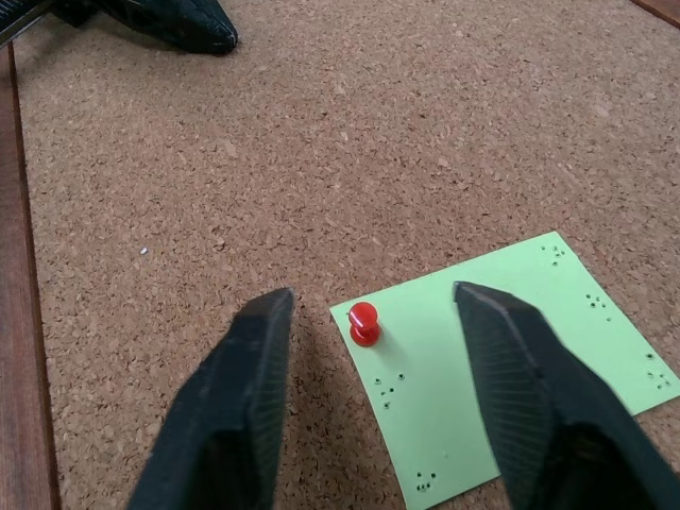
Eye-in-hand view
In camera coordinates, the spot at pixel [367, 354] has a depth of 109 millimetres.
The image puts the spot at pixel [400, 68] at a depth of 168 millimetres.
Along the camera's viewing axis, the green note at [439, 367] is 107 millimetres out.
